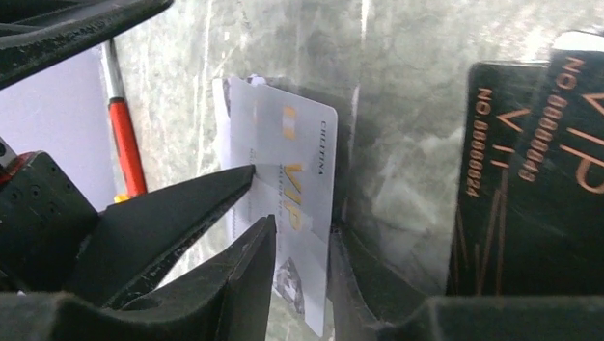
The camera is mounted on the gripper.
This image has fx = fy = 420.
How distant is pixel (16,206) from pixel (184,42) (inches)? Approx. 5.6 in
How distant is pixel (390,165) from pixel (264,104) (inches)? Approx. 2.4 in
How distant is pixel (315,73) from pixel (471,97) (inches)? Approx. 2.7 in
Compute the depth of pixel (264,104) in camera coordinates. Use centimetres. Approx. 16.4 cm
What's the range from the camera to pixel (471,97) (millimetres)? Approx. 91 mm
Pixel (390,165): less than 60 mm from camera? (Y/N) N
